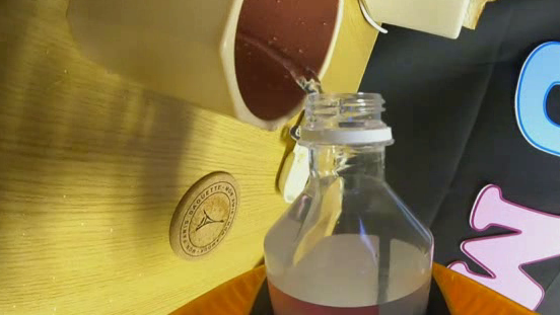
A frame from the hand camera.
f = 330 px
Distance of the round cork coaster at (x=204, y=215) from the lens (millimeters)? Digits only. 255
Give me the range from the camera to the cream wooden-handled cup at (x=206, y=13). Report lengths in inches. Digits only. 3.0
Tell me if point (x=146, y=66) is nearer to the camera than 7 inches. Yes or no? yes
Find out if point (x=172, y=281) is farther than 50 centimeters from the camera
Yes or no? no
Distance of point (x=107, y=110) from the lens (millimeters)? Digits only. 154
